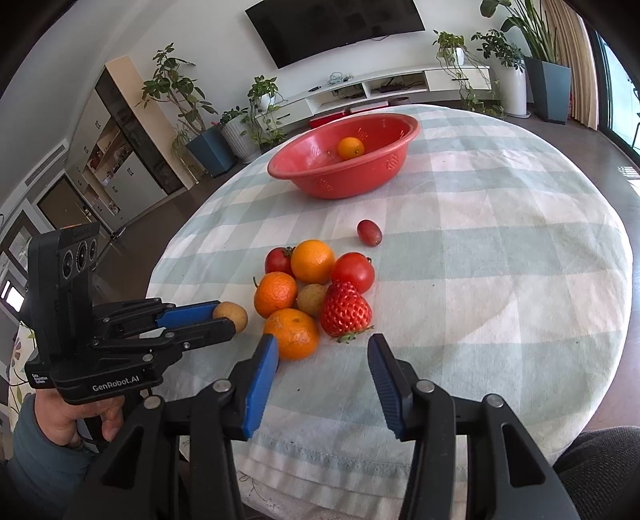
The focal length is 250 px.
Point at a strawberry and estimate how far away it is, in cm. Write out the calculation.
Position in the image: (345, 310)
Endpoints: (337, 282), (350, 333)
Apparent span = sqrt((350 - 337)^2 + (333 - 282)^2) = 53 px
True span ≈ 3.4 cm
Depth = focal length * true span / apparent span = 250 * 3.4 / 53 = 16.0 cm
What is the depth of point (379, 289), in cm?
18.3
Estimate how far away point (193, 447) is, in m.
0.047
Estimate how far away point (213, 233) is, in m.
0.351
